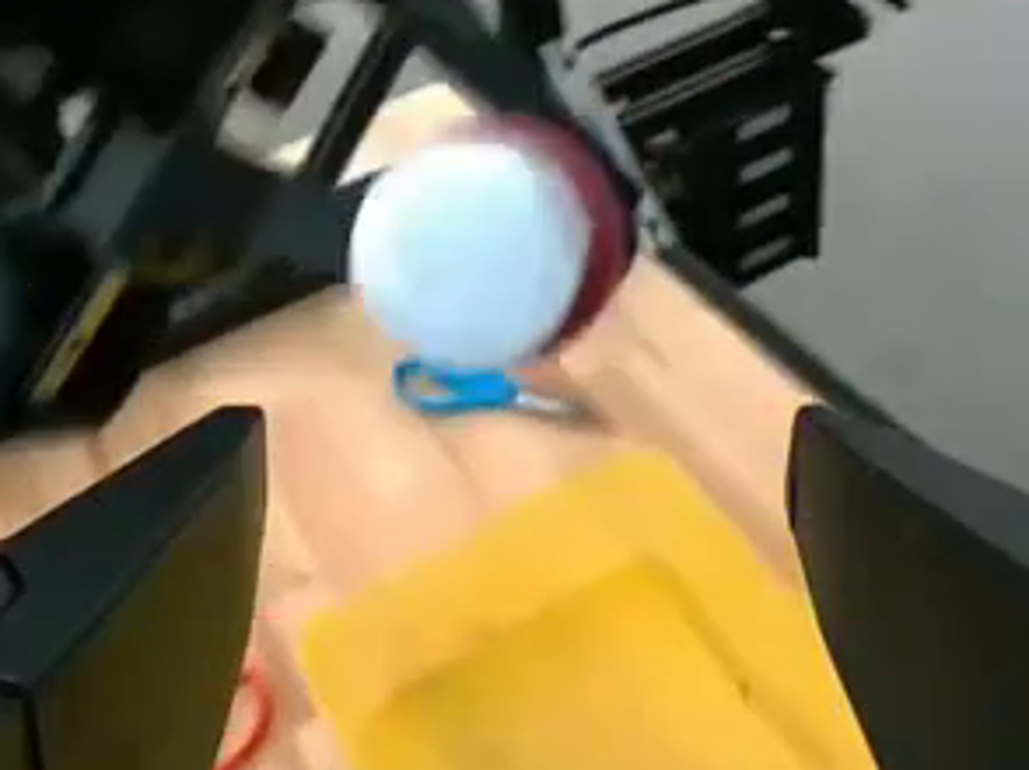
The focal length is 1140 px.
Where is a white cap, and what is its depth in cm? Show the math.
Position in the image: (470, 239)
Edge pixels: (354, 223), (579, 279)
Size in pixels = sqrt((579 - 354)**2 + (279 - 223)**2) = 232 px
Real size ~ 2.7 cm
Depth = focal length * real size / size in pixels = 1140 * 2.7 / 232 = 13.3 cm
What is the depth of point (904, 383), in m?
1.725
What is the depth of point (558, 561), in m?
0.534
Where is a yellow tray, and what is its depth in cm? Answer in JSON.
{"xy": [579, 698], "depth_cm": 50.4}
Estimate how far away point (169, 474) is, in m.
0.088
